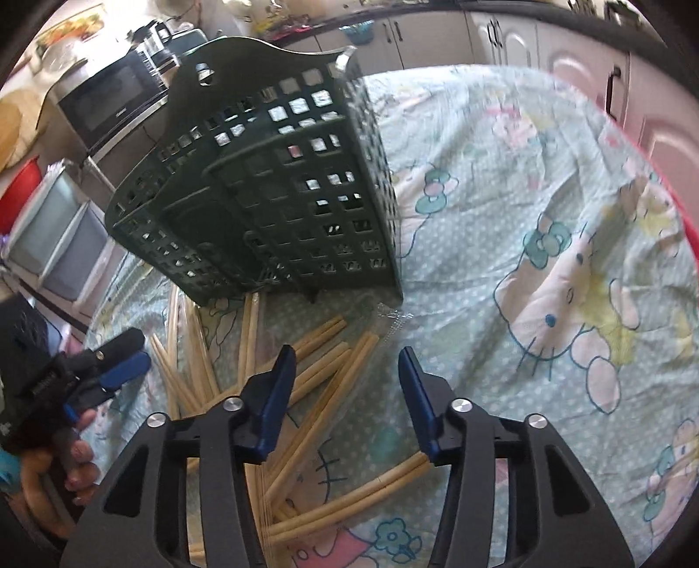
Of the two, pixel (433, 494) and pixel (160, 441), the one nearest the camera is pixel (160, 441).
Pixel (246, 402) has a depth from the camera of 80 millimeters.
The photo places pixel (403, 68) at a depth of 1095 millimeters.
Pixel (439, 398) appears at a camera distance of 83 millimeters.
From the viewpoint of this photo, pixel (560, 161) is 163 millimeters away.
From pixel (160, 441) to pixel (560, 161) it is 311 millimeters.
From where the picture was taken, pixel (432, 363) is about 125 millimeters away.
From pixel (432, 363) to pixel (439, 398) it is 44 millimeters.
